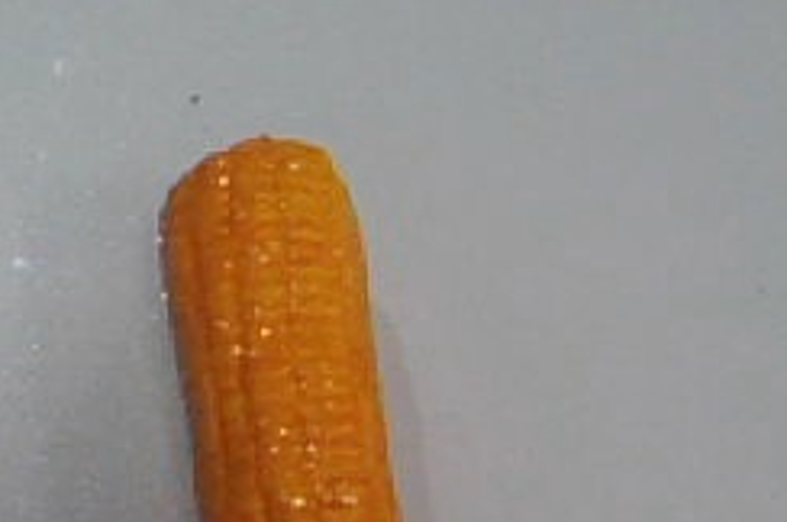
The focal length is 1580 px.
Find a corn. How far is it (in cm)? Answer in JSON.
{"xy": [262, 256], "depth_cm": 32.2}
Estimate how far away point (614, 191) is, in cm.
37.6
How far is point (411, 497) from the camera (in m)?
0.34
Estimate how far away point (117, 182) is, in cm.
38.8
